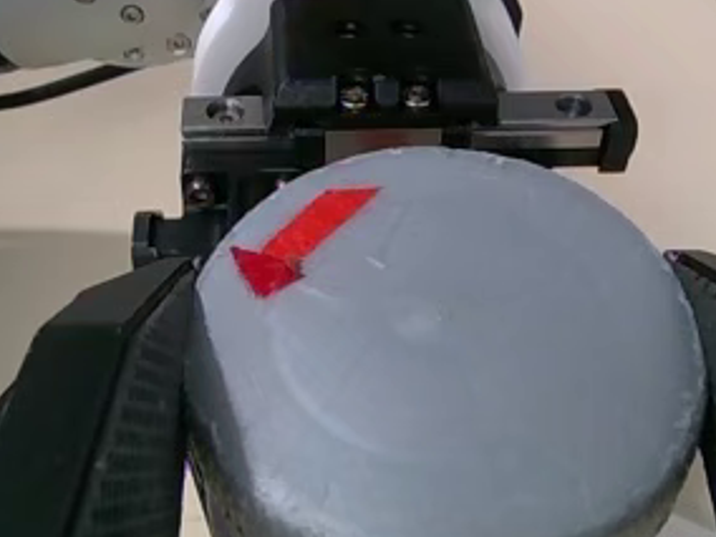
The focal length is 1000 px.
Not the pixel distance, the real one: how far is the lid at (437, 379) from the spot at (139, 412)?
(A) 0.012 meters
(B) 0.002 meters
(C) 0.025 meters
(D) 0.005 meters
(C)
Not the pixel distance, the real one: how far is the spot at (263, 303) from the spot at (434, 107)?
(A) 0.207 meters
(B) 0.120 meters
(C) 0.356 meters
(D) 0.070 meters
(D)
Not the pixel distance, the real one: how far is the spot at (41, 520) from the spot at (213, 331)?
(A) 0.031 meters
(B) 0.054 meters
(A)
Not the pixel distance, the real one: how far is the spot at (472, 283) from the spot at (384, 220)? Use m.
0.011 meters
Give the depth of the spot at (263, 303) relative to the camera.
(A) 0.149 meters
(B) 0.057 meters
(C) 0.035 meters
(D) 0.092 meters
(D)
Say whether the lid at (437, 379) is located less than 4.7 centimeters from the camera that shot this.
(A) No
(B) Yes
(A)
